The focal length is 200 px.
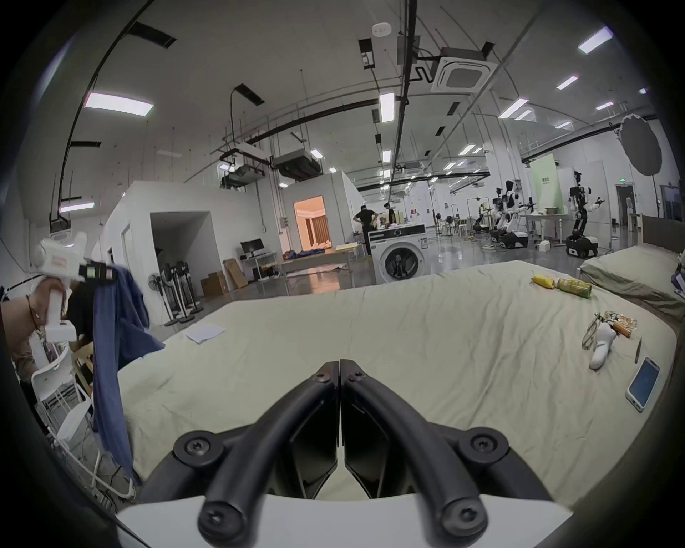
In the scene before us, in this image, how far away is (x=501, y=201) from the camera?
4.21 meters

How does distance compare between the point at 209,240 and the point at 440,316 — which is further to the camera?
the point at 209,240

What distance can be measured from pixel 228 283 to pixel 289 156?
13.340 ft

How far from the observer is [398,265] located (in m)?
2.14

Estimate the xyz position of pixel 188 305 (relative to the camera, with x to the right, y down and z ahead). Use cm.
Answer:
(-390.9, 79.3, 412.5)

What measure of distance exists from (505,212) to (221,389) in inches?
227.04

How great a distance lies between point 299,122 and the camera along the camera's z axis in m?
3.77

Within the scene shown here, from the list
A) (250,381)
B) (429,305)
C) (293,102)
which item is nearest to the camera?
(250,381)

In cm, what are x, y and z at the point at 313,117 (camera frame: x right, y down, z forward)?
(-67.1, -356.9, 368.1)

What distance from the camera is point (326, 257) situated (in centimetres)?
197.5

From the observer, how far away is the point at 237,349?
63.7cm

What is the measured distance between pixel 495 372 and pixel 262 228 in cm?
738.3

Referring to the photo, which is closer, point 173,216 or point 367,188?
point 173,216

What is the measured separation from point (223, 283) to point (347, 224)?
4.41 meters

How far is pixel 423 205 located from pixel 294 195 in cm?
495.9

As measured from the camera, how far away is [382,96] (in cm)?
288.8

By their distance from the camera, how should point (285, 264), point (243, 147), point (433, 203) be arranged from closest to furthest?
1. point (285, 264)
2. point (243, 147)
3. point (433, 203)

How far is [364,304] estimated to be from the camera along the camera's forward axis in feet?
2.85

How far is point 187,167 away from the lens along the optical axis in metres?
6.12

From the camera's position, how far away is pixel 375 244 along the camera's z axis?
2.04 metres

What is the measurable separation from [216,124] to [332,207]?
5016mm

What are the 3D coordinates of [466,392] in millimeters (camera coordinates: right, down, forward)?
(237, 226, 299)

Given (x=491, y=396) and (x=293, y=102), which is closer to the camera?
(x=491, y=396)
